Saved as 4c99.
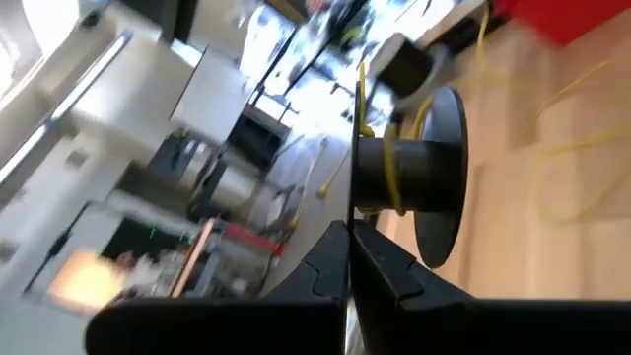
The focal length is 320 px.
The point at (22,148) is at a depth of 310.9 cm.
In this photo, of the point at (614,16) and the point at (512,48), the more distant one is the point at (512,48).
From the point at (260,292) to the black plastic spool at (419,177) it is 339.8 cm.
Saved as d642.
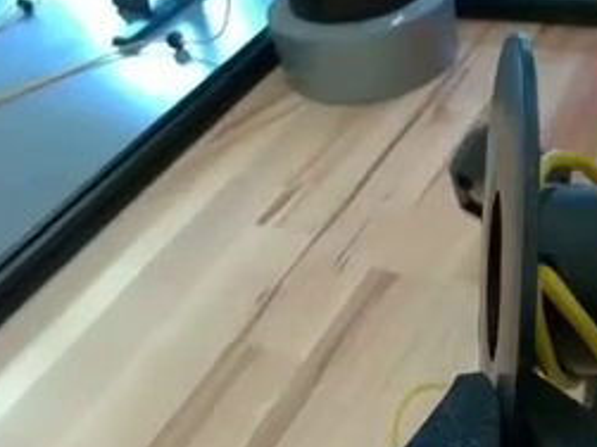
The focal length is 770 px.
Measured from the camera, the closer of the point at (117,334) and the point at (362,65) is the point at (117,334).
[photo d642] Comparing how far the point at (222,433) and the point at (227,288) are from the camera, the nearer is the point at (222,433).
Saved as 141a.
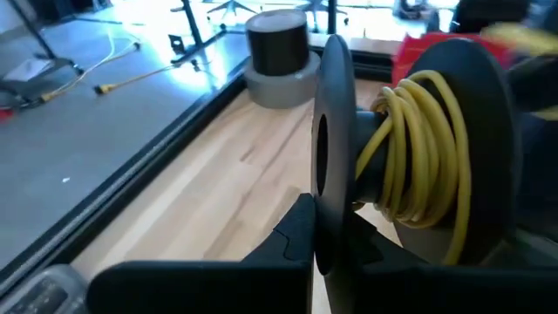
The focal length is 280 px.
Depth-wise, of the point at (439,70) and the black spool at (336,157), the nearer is the black spool at (336,157).
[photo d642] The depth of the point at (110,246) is 48.8 cm.
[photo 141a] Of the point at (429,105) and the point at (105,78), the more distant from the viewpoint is the point at (105,78).
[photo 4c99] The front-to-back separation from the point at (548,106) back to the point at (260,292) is 287.0 cm.
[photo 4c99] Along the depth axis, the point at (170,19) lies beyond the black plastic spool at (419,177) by 384.0 cm.
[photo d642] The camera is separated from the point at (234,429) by 35.2 cm.
